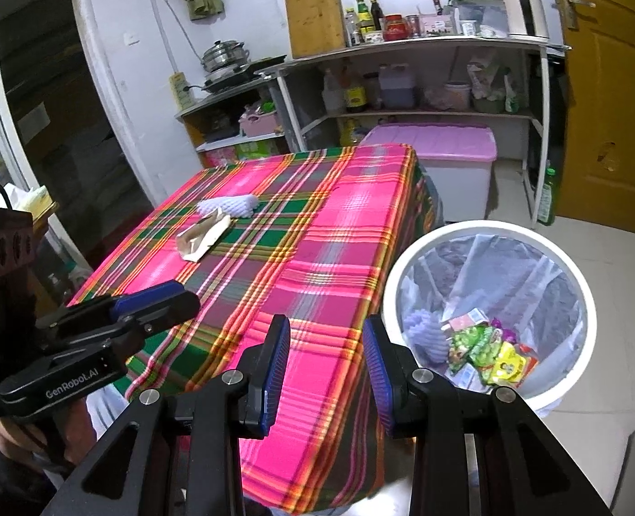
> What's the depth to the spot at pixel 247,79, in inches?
About 41.9 in.
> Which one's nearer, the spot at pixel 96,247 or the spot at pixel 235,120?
The spot at pixel 235,120.
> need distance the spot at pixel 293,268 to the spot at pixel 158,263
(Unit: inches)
About 10.4 in.
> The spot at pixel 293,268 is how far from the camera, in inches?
About 12.3 in.
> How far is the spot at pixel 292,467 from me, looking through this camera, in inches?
About 6.2 in.
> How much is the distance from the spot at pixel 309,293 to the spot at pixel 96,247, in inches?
About 111.5 in.
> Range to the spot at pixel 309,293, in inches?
About 11.1 in.
